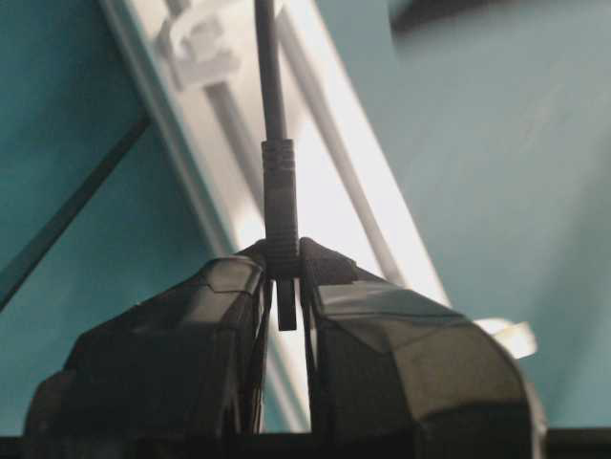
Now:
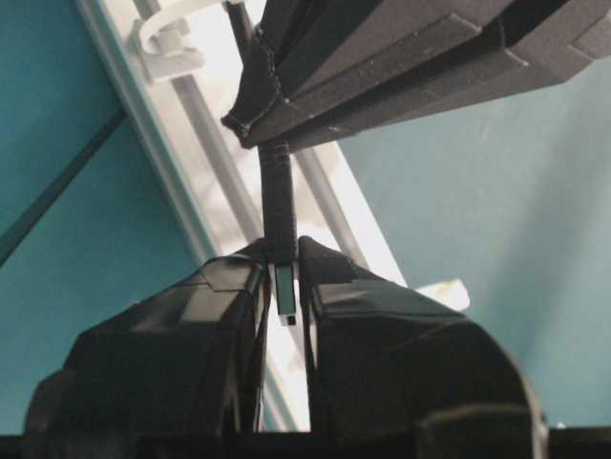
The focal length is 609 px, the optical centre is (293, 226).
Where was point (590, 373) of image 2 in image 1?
out of view
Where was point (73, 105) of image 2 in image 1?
[96, 111]
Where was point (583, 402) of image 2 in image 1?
out of view
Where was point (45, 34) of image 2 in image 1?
[66, 32]
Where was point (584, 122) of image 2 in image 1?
out of view
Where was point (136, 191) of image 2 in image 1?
[162, 208]
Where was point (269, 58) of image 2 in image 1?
moved
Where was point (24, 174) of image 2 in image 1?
[40, 188]
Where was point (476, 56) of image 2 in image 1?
moved
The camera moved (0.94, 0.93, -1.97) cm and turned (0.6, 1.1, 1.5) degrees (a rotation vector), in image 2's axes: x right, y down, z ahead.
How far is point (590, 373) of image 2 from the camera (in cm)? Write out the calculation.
In image 1: out of view, so can't triangulate
Depth by eye: about 26.4 cm
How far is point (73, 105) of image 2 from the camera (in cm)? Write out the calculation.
In image 1: (96, 111)
Lens distortion: small
With the camera's turn undone = (96, 111) rotated by (-0.6, -1.1, -1.5) degrees = (81, 122)
Shift in y = 122 - 105 = 17 px
Pixels from centre = 122 - 226 = -104 px
Depth = (focal length * move down - pixels from centre * move ahead) / shift = (609 * 0.93 - (-104) * (-1.97)) / 17 = (566.37 - 204.88) / 17 = 361.49 / 17 = 21.3 cm
